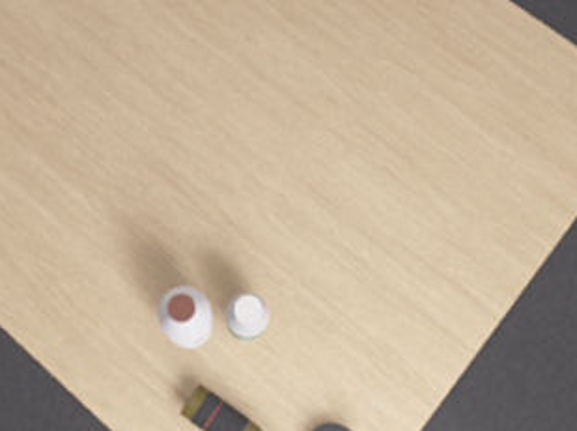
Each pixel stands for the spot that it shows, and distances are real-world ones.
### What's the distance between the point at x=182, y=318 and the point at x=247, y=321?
~7.5 centimeters

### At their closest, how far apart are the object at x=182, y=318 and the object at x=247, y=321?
~1.7 centimeters

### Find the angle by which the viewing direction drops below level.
~75°

